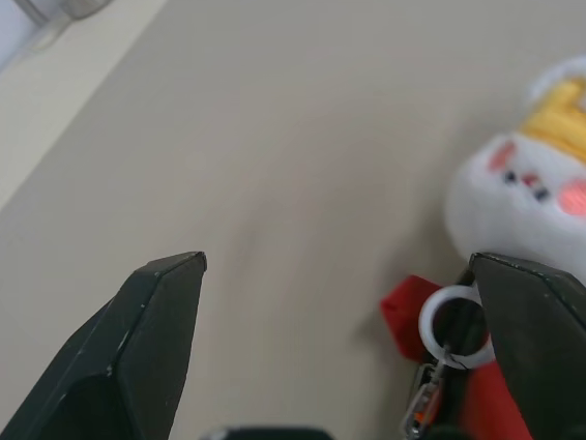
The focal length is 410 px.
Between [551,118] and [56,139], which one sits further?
[56,139]

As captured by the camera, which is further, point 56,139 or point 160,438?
point 56,139

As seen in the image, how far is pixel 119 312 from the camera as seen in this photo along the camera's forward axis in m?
0.07

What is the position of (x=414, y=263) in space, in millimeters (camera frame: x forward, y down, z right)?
(141, 16, 43)

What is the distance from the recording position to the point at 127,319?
66 millimetres

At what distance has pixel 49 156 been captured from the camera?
1.082 ft

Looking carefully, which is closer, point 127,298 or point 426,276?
point 127,298

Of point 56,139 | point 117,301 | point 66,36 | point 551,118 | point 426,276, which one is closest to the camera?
point 117,301

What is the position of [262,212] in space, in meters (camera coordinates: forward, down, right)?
(0.188, -0.003, -0.014)

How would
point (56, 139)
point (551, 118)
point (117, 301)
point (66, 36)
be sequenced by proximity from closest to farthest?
point (117, 301) < point (551, 118) < point (56, 139) < point (66, 36)

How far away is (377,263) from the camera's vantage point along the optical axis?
0.487 feet

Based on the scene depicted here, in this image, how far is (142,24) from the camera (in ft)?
1.26

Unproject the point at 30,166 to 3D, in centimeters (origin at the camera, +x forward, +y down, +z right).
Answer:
(32.6, -4.3, -20.9)

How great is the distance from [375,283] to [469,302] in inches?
1.53

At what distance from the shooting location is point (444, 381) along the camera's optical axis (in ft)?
0.35

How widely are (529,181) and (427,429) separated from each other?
7.0 cm

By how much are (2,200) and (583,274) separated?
36.9 centimetres

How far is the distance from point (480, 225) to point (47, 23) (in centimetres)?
52.6

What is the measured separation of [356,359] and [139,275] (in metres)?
0.08

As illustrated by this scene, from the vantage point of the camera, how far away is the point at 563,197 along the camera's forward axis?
9.5 centimetres

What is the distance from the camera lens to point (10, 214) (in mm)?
306

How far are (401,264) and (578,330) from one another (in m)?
0.08

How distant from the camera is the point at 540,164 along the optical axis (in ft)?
0.33
